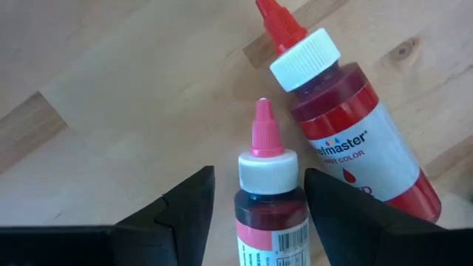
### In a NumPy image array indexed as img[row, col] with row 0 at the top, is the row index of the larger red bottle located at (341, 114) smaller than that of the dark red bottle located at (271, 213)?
yes

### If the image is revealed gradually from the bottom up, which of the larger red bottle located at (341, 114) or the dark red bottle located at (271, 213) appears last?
the larger red bottle

